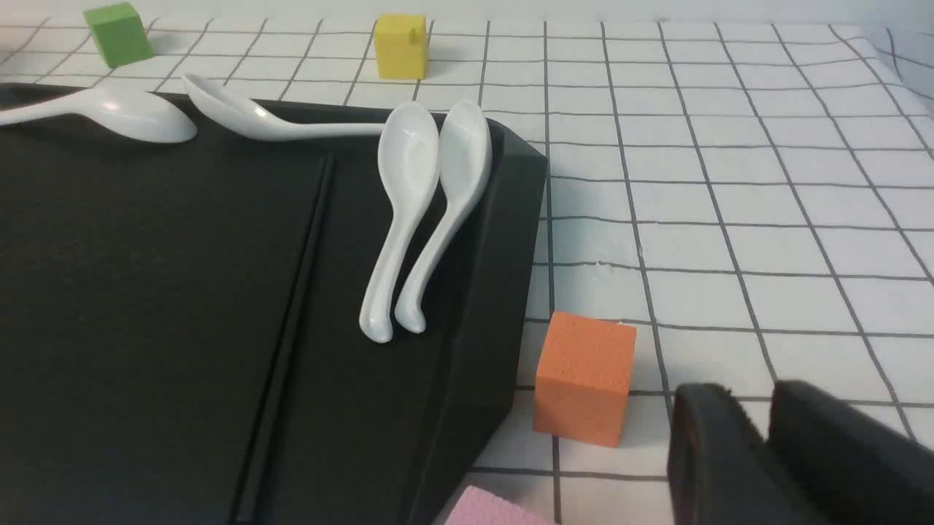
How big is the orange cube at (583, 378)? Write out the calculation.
Real span ≈ 4.9 cm
Opposite edges: (572, 439), (594, 319)
Span in the image = sqrt((594 - 572)^2 + (439 - 319)^2) = 122 px
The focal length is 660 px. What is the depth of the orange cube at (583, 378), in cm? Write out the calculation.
Distance from the camera = focal length * real span / span in the image = 660 * 4.9 / 122 = 26.5 cm
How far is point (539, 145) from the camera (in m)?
0.422
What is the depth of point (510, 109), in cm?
45.4
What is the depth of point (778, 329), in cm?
30.9
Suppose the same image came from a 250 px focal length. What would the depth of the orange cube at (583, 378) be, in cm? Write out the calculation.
Distance from the camera = focal length * real span / span in the image = 250 * 4.9 / 122 = 10.0 cm
